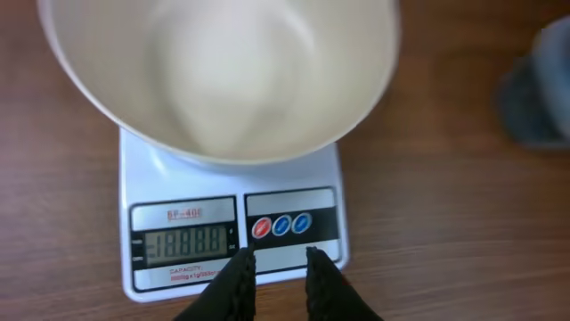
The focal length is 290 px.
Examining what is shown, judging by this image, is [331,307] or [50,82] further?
[50,82]

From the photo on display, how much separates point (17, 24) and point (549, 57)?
0.413m

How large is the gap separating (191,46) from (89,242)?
0.494 ft

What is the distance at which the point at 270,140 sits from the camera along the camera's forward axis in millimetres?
185

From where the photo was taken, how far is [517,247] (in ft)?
0.864

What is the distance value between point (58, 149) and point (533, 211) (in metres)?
0.411

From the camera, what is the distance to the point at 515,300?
251 millimetres

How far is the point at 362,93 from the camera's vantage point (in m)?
0.154

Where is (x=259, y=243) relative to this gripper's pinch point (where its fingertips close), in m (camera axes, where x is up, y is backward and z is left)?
(-0.023, -0.103, 0.017)

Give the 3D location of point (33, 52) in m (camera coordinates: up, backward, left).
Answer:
(0.081, -0.214, 0.189)

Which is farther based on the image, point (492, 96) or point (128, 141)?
point (492, 96)

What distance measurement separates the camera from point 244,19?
0.677 feet

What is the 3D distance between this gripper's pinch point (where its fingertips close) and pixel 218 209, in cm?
10.9

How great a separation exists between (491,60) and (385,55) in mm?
237

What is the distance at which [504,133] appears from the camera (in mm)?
290

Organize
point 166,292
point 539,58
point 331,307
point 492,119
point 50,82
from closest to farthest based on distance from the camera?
point 331,307 < point 166,292 < point 50,82 < point 539,58 < point 492,119

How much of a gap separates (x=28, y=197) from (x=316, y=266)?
0.700 ft

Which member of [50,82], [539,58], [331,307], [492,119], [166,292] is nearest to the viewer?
[331,307]

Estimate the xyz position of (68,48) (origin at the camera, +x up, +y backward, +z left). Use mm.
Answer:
(48, -121, 92)

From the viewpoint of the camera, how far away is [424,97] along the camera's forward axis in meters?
0.279

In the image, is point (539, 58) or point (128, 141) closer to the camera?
point (128, 141)

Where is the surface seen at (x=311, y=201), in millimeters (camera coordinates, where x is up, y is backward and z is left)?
(-29, -210, -18)

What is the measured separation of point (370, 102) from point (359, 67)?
40mm

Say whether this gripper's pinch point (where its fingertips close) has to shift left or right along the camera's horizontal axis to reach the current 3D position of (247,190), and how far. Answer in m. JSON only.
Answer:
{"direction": "left", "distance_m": 0.026}

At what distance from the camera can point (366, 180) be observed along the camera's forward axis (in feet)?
0.810

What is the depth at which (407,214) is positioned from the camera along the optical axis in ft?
0.813

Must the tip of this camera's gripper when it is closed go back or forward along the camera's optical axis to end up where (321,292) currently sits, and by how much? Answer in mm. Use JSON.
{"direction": "back", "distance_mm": 21}
